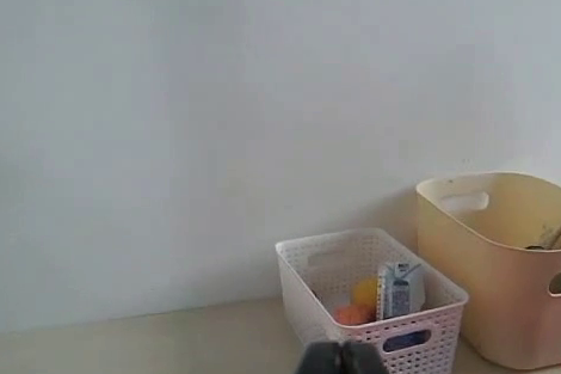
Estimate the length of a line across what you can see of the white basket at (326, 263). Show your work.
True size ≈ 21.8 cm
Edge pixels: (279, 260), (457, 337)
Size in the image = sqrt((457 - 279)^2 + (337 - 260)^2) = 194 px
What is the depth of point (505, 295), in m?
0.582
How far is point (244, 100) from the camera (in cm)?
65.5
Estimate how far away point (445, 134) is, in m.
0.745
